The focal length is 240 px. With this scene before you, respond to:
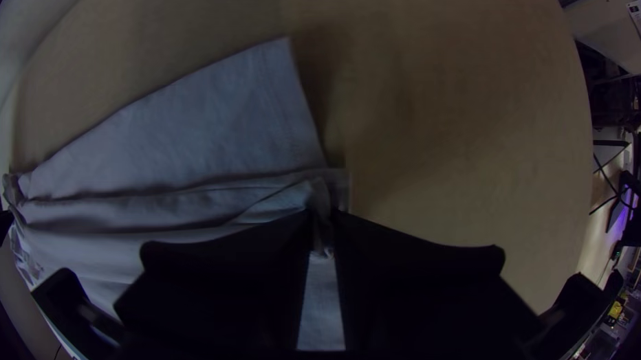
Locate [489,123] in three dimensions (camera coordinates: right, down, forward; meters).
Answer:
(0.105, -0.032, 0.116)

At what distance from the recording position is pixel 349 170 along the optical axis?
0.389ft

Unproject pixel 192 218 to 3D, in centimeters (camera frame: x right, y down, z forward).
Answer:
(-7.0, 2.3, 11.6)

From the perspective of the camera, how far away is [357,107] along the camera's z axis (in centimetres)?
11.4

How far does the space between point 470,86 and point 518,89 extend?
4.9 centimetres

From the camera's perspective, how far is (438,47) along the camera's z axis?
10.9cm

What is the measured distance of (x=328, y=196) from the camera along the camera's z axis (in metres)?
0.109

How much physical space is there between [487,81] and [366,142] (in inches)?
3.60

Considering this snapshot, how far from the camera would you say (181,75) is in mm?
109

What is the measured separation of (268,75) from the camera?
10.0cm

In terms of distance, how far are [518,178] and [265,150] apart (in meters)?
0.165

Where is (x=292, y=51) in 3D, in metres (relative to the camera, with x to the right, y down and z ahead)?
(-0.014, -0.062, 0.103)

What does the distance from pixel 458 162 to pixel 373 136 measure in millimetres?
54

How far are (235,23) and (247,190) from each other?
93 millimetres

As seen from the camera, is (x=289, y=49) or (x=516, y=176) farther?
(x=516, y=176)

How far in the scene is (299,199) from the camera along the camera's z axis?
10.9 cm

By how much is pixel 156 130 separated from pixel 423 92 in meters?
0.150

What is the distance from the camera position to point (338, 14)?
4.15 inches

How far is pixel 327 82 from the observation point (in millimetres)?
112
